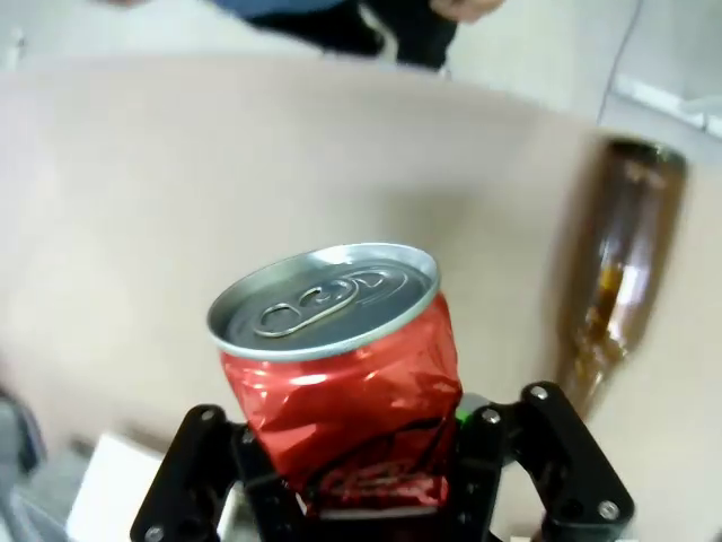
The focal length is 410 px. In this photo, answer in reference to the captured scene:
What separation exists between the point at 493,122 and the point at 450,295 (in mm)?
101

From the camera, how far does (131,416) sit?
0.299 m

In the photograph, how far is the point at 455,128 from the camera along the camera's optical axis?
209 mm

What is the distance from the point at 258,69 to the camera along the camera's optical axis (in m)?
0.213

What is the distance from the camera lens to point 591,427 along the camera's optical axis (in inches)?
9.60

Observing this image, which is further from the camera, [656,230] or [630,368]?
[630,368]

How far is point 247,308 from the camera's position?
4.64 inches

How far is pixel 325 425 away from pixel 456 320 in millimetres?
157

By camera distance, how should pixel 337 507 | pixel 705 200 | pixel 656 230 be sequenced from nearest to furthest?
pixel 337 507 < pixel 656 230 < pixel 705 200

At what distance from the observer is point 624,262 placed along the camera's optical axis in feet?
0.573

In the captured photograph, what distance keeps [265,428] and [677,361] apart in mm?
276

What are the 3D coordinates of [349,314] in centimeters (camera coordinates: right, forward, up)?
(-0.3, 10.3, -0.9)

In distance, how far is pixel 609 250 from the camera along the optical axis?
0.585 ft

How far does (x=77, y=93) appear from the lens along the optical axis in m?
0.231

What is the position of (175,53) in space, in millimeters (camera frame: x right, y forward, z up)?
(-118, 216, 143)

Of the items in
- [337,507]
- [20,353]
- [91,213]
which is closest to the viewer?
[337,507]

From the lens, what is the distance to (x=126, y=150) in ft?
0.778

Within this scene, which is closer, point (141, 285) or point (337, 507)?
point (337, 507)

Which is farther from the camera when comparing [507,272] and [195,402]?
[195,402]

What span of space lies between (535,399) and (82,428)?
0.398 m

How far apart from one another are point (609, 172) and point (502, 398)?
152 mm

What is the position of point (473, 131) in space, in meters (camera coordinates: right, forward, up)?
(0.061, 0.208, 0.080)

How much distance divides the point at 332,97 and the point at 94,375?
0.292 meters
